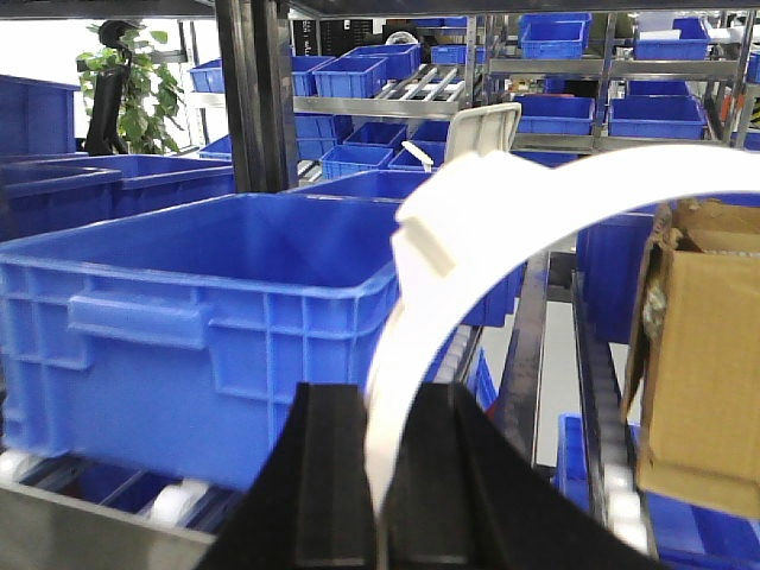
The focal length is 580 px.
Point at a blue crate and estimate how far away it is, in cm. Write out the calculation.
Location: (36, 107)
Opposite edges: (39, 81), (39, 153)
Size in the image = 153 − 81 = 72 px
Real size ≈ 14.4 cm
Distance = focal length × real size ÷ size in the image = 580 × 14.4 ÷ 72 = 116.0 cm
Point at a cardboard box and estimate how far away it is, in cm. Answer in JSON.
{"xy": [695, 333], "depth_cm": 39.9}
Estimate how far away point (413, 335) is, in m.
0.10
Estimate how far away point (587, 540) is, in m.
0.07
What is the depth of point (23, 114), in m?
1.16
